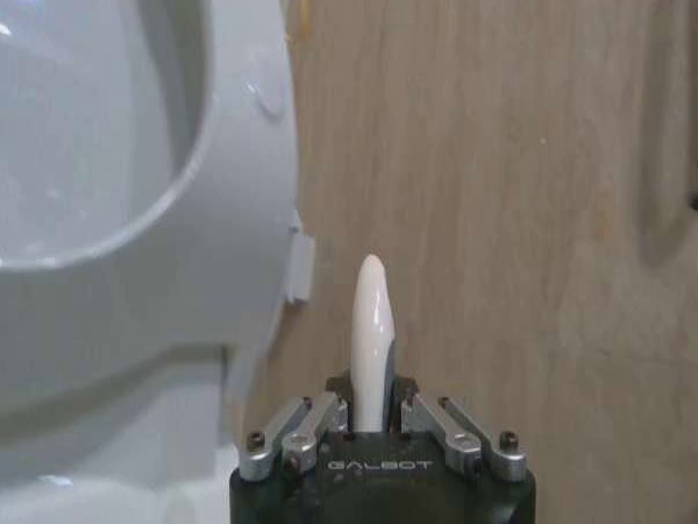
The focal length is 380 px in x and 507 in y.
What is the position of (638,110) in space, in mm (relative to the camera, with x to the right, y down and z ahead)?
(352, -139, 452)

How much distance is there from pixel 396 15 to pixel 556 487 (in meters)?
0.621

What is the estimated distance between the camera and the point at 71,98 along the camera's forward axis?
0.283m

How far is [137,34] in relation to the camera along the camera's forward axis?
0.324 m

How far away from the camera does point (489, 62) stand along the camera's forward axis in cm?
57.7

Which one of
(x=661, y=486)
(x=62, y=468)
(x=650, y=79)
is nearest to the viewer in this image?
(x=62, y=468)

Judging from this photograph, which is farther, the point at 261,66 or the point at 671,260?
the point at 671,260

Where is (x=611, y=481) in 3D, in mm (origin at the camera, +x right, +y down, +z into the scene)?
(299, 188, 418)

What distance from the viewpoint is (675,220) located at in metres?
0.415

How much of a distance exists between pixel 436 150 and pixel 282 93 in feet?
1.151

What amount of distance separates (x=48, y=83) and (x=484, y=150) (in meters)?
0.506

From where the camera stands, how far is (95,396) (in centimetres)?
26.9

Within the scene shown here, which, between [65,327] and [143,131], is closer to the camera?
[65,327]

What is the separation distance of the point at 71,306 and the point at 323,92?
0.624 m

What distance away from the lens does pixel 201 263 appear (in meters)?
0.276

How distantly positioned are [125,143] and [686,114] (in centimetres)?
58.0

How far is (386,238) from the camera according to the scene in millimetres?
640

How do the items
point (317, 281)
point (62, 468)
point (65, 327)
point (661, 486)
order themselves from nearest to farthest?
1. point (65, 327)
2. point (62, 468)
3. point (661, 486)
4. point (317, 281)

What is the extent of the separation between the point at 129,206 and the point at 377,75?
0.512 metres

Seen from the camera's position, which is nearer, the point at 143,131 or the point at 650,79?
the point at 143,131

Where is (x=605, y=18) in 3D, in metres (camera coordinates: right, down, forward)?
(0.335, -0.239, 0.486)

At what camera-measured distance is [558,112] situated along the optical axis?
506 mm

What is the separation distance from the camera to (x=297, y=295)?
2.391 feet
